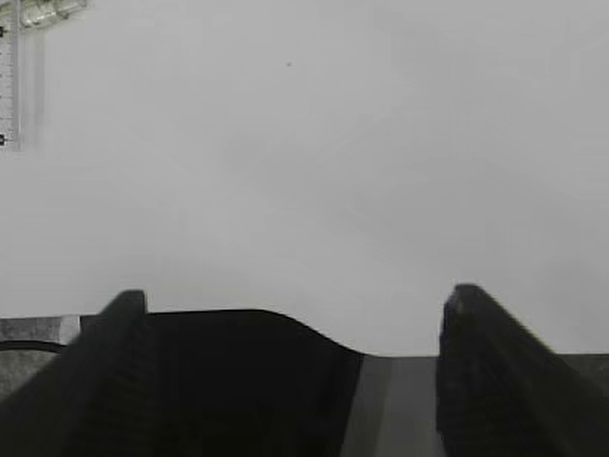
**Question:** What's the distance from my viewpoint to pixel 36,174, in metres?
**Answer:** 0.354

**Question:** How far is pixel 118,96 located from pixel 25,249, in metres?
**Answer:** 0.093

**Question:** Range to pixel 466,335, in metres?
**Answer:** 0.104

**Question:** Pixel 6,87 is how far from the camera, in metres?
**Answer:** 0.334

